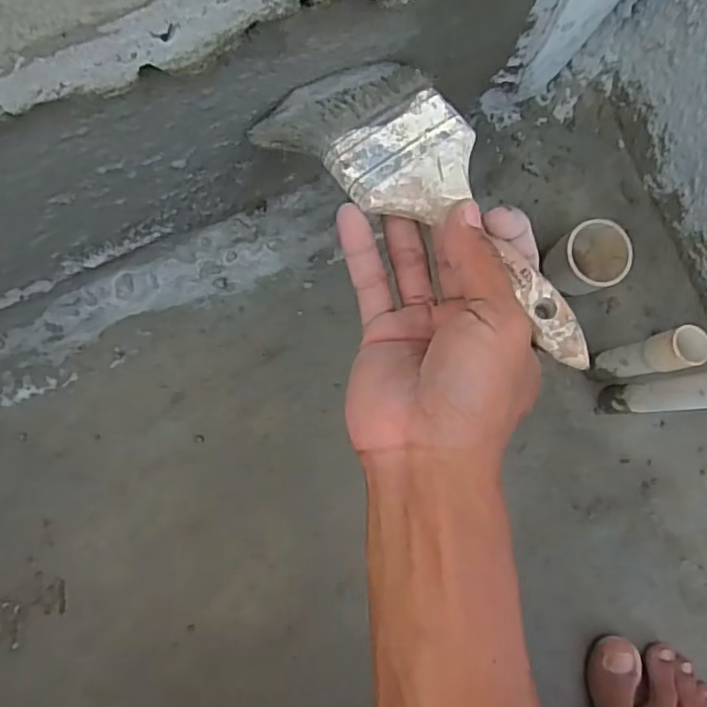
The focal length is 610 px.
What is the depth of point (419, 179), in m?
0.300
